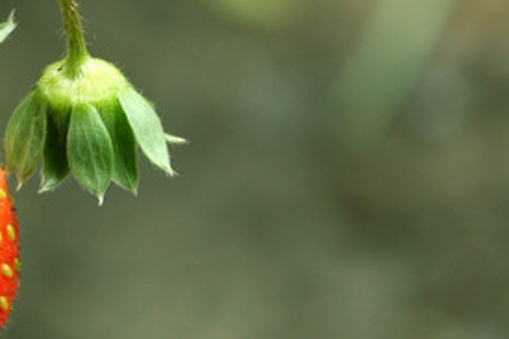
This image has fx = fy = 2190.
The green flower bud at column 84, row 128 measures two centimetres across.
